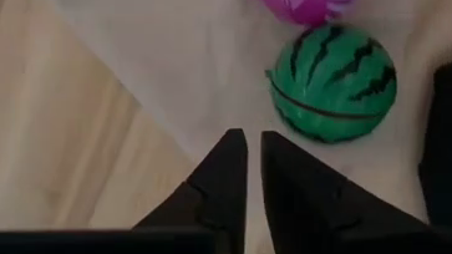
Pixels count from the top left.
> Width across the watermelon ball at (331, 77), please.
5.9 cm
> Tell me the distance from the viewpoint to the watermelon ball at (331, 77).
18.9 cm
